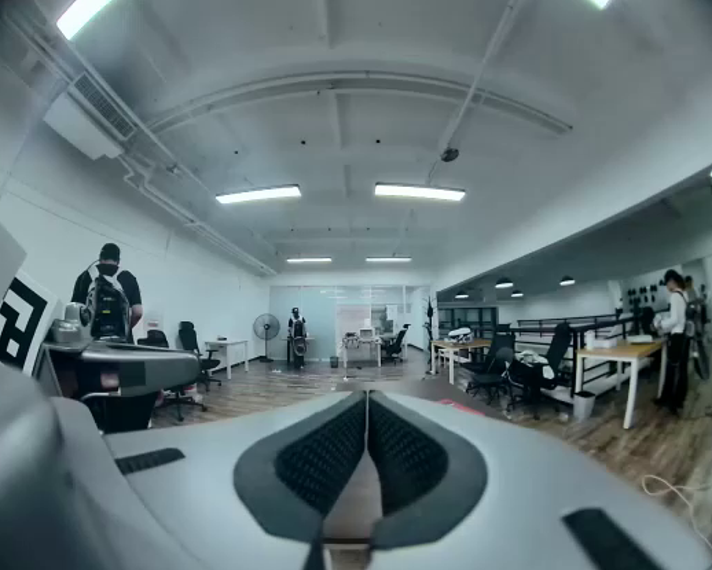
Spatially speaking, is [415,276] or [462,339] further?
[415,276]

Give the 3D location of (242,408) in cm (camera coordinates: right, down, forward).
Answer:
(-154.2, 163.6, 235.2)

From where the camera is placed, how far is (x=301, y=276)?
622.0 centimetres

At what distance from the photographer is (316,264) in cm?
622.2

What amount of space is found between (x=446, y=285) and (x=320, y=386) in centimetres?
409.9

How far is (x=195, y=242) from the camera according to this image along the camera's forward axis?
3621mm

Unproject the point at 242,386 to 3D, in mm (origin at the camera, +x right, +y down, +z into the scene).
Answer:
(-2031, 1777, 3220)

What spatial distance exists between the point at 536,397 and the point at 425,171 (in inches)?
143.52

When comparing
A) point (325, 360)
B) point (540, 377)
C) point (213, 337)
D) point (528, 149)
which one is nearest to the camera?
point (540, 377)

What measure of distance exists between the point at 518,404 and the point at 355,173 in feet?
13.590

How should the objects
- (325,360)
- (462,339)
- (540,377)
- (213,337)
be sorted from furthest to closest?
(325,360)
(213,337)
(462,339)
(540,377)

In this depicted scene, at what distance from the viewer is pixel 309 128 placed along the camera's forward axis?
232.6cm

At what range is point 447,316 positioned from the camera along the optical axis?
18.674ft

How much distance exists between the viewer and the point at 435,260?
6000 mm

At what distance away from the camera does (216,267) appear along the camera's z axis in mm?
4240

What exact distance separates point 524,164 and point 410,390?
3.449m

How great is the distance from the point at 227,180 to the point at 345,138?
7.163ft

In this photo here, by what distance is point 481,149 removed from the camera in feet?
7.690

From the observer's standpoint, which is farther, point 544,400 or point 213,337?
point 213,337

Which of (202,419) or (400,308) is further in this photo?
(400,308)

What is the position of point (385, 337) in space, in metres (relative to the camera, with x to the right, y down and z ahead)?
(0.842, 1.500, 5.800)

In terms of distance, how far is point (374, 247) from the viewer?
6182 mm

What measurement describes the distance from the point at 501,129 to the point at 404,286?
4.564 metres
